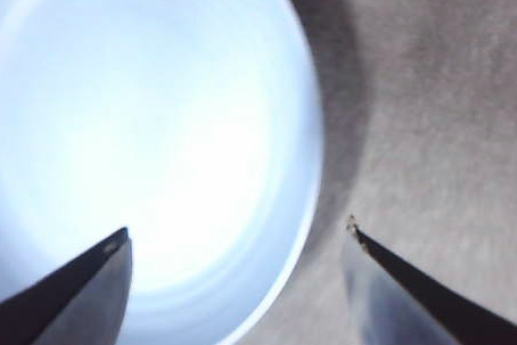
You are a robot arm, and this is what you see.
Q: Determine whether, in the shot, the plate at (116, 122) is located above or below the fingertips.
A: above
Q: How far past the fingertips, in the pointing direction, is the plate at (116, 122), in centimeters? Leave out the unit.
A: 11.7
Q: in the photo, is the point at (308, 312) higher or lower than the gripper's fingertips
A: lower
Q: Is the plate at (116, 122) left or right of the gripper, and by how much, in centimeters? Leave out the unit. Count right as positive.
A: -5.6
